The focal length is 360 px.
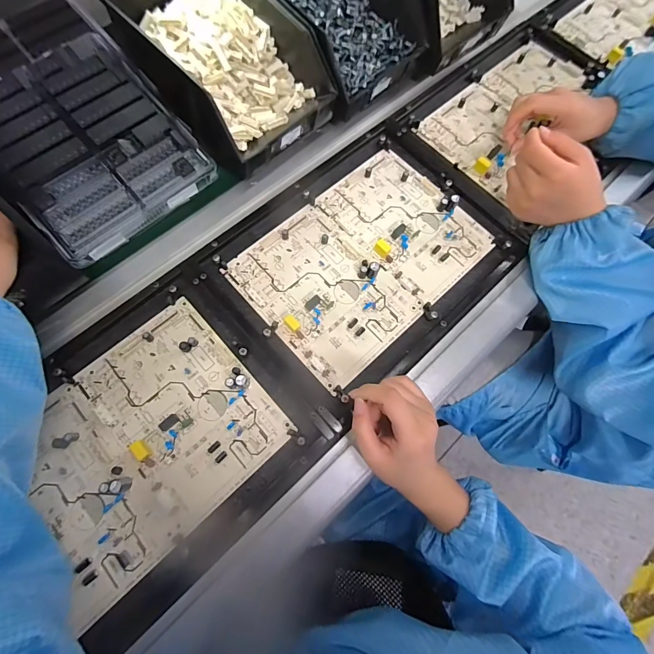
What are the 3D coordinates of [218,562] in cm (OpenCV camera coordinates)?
(-10.0, 21.4, 33.9)

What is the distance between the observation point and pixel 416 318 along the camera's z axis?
429 millimetres

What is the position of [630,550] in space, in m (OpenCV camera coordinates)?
(0.831, 0.610, 1.044)

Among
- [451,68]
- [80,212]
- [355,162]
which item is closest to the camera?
[80,212]

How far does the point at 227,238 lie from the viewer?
0.44 m

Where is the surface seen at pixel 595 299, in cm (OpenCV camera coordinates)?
(29.3, -3.1, 40.4)

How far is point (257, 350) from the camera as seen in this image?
405 millimetres

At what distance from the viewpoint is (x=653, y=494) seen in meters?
1.09

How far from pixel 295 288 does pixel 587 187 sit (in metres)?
0.33

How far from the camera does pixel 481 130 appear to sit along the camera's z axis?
52.0cm

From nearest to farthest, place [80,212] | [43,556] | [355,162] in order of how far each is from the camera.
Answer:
[43,556], [80,212], [355,162]

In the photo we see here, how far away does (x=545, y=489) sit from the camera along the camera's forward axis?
107.6 cm

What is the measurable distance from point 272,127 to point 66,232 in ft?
0.83

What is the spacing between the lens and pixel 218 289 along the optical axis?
0.42 m

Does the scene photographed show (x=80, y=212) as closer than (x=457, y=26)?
Yes

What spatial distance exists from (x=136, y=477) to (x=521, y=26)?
0.84 metres

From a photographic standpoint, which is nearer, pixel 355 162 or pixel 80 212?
pixel 80 212

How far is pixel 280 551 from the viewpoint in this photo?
344 millimetres

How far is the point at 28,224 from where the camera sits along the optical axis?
0.33 metres

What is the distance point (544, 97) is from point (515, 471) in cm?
98.8

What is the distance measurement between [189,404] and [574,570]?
0.40 meters

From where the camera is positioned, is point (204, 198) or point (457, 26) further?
point (457, 26)

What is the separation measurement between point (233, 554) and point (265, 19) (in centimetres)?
57.7
